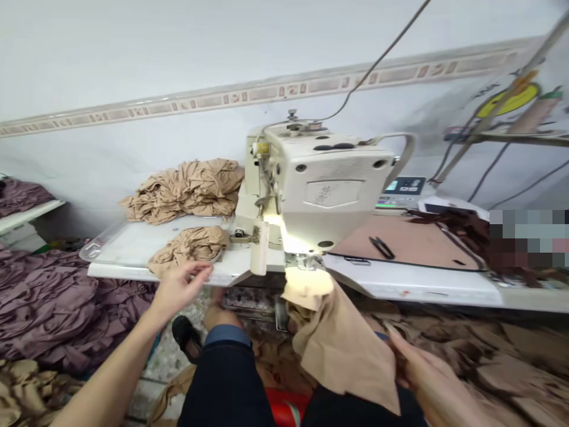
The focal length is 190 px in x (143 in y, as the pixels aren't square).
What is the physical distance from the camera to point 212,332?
0.51 meters

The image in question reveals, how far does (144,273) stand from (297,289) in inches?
16.50

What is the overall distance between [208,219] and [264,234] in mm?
483

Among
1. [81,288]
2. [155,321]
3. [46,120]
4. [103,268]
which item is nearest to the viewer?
[155,321]

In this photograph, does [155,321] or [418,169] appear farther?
[418,169]

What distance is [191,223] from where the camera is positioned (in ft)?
2.08

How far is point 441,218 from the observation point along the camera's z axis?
2.319 ft

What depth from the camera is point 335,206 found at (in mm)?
213

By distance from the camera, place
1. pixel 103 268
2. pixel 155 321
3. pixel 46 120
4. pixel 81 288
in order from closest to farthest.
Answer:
pixel 155 321
pixel 103 268
pixel 46 120
pixel 81 288

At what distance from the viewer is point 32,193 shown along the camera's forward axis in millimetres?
653

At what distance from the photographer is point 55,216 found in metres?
0.90

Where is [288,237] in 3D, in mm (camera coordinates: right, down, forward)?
(3, 41, 257)

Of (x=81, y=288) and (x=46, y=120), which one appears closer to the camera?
(x=46, y=120)

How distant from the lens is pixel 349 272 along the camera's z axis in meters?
0.51

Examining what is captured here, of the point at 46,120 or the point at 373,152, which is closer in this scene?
the point at 373,152

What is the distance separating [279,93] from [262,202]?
0.68 m

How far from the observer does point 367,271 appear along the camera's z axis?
523 millimetres

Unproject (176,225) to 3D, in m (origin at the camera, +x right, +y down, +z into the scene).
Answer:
(-0.393, 0.058, 0.613)

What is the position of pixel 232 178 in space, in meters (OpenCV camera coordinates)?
(-0.192, -0.175, 0.686)

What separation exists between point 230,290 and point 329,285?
1055 millimetres

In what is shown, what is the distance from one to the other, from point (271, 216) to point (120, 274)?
52.5 centimetres

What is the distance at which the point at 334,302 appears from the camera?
1.081 feet

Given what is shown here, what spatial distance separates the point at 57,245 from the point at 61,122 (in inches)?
48.16
